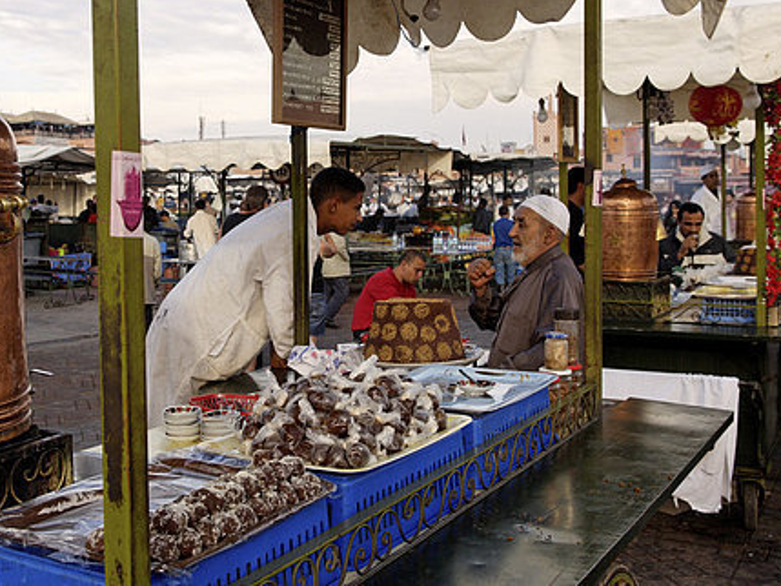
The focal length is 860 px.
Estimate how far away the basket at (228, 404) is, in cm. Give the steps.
Opposite edges: (188, 404), (255, 404)
True size ≈ 21.1 cm
Size in the image = 255 − 188 = 67 px
Distance = focal length × true size / size in the image = 860 × 21.1 / 67 = 270.8 cm
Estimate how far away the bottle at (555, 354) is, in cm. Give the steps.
Opposite edges: (556, 331), (556, 371)
True size ≈ 14.6 cm
Size in the image = 371 − 331 = 40 px
Distance = focal length × true size / size in the image = 860 × 14.6 / 40 = 313.9 cm
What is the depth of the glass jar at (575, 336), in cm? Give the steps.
Opposite edges: (570, 308), (571, 364)
True size ≈ 21.3 cm
Size in the image = √((571 − 570)² + (364 − 308)²) = 56 px
Distance = focal length × true size / size in the image = 860 × 21.3 / 56 = 327.1 cm
